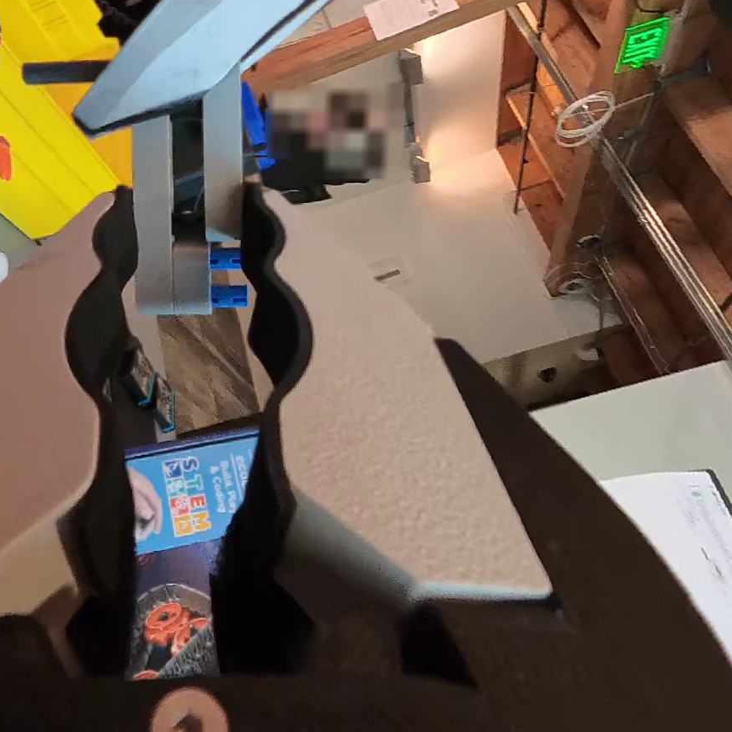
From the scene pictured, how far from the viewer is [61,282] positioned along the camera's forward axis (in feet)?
0.314

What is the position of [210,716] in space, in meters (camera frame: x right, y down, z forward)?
(-0.013, 0.026, 0.055)

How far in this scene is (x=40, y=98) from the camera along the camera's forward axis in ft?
1.190

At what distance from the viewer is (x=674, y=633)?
0.073m

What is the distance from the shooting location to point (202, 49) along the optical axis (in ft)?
0.384

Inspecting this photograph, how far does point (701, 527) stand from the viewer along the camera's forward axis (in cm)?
66.5

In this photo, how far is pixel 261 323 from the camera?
10.7cm

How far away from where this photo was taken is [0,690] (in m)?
0.052

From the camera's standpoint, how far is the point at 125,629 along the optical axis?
15.87 inches

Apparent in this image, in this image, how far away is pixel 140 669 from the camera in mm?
403
